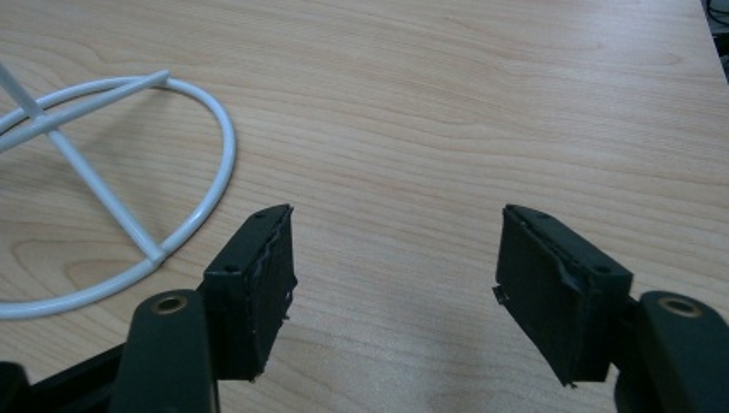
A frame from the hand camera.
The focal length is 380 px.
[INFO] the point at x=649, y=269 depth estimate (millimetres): 142
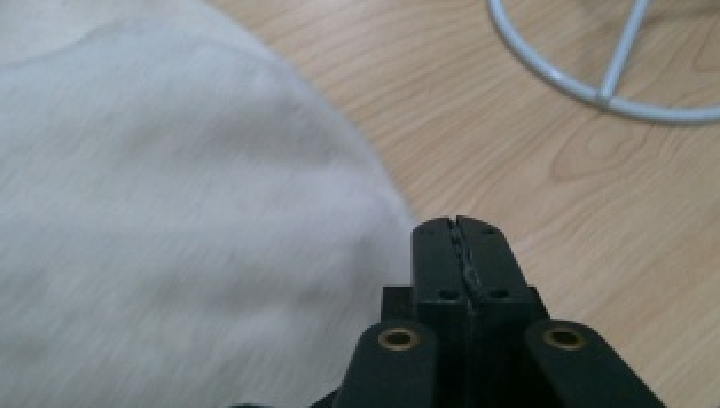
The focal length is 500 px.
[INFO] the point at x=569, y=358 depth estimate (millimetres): 64
